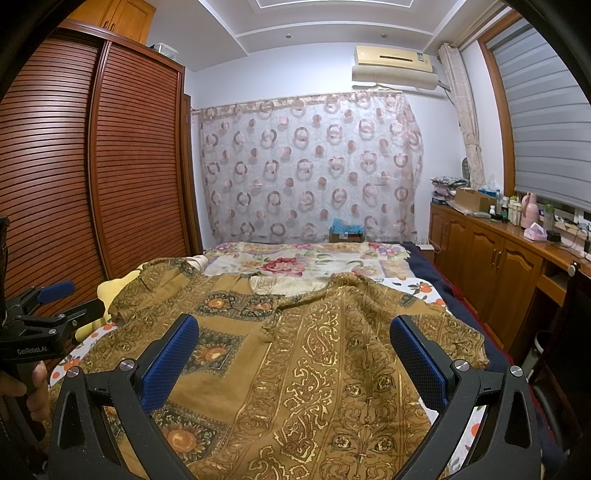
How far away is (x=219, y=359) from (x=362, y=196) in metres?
1.98

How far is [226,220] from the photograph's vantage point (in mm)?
2291

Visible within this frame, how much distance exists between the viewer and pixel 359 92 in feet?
5.54

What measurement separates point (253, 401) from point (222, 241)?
2.30 m

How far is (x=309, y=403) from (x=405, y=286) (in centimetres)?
32.8

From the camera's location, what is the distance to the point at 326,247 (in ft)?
4.77

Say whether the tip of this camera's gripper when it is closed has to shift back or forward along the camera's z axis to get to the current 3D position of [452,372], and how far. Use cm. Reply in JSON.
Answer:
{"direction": "back", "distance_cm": 7.0}

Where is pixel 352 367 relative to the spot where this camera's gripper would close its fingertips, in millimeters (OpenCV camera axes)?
(69, 108, 124)

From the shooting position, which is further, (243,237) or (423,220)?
(243,237)

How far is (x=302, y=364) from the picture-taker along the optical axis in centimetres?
26.8

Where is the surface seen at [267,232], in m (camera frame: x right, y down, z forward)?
(-0.284, -0.189, 2.255)

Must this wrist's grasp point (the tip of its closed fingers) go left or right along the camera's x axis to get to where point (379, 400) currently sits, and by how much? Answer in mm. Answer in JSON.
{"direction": "right", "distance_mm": 86}

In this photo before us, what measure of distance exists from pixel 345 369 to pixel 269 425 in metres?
0.12

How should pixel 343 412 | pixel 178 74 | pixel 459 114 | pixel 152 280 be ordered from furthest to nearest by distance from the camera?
pixel 459 114
pixel 178 74
pixel 152 280
pixel 343 412

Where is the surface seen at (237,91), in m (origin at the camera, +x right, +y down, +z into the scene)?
(-0.594, -1.611, 1.857)

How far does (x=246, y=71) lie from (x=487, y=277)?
2.71 m

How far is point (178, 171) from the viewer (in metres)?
1.25

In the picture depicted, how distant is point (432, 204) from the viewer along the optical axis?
1877mm

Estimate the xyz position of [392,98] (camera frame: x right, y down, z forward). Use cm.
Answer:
(89.3, -141.0, 164.0)

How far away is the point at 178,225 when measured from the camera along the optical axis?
4.306 feet

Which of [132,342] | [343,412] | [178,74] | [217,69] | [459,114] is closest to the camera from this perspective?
[343,412]

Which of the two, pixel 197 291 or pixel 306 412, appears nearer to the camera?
pixel 306 412

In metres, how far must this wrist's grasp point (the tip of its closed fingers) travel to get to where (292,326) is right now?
0.23

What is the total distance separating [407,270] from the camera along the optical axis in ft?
3.50

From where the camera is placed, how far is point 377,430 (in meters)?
0.16

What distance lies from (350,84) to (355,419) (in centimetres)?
232.9

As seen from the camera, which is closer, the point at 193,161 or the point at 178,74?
the point at 178,74
